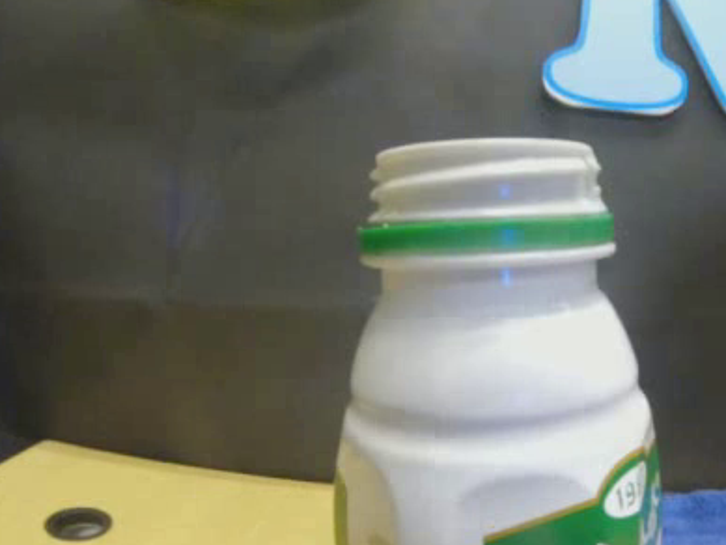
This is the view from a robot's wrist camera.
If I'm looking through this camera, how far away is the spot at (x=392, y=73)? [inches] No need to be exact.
Roughly 19in.
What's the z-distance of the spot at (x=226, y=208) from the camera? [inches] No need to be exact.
20in, roughly.
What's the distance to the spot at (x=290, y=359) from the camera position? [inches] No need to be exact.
Depth: 20in.
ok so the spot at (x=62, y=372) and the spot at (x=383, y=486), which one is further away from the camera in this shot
the spot at (x=62, y=372)
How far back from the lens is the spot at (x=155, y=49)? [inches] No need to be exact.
About 20in.
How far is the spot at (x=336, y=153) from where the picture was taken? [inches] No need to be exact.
Maybe 19in.
